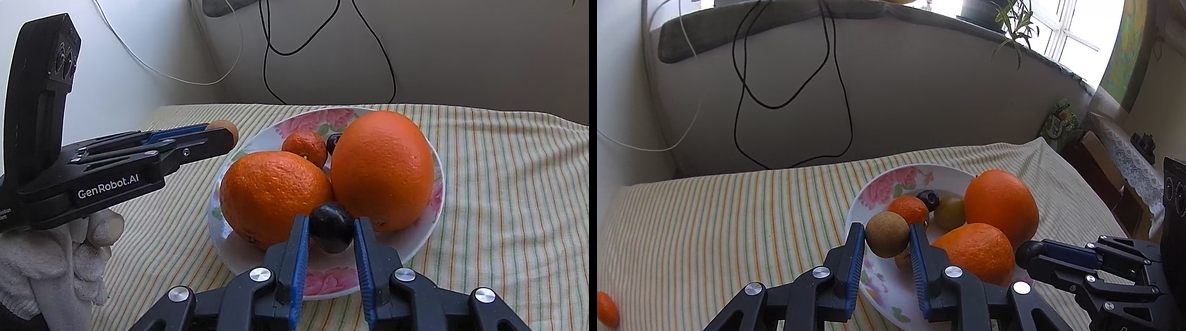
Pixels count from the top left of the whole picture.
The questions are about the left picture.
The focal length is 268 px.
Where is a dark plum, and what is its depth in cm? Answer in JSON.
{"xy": [331, 232], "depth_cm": 11.5}
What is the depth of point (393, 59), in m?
0.447
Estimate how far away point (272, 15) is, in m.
0.450
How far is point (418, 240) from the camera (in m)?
0.141
